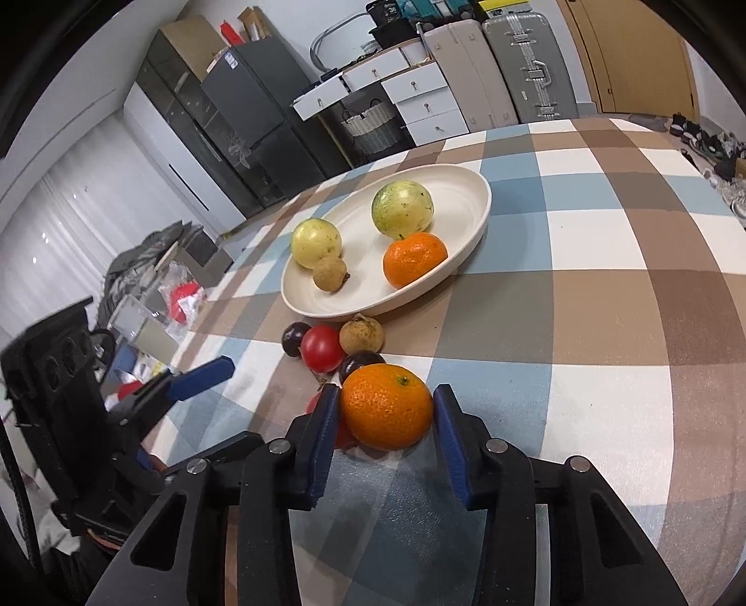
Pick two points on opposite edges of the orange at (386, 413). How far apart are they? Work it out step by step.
Actual size ≈ 3.7 cm
Opposite edges: (386, 364), (386, 450)
Size in the image = 450 − 364 = 86 px
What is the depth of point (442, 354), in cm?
15.6
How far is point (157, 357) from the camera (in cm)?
56.0
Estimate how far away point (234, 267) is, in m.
0.458
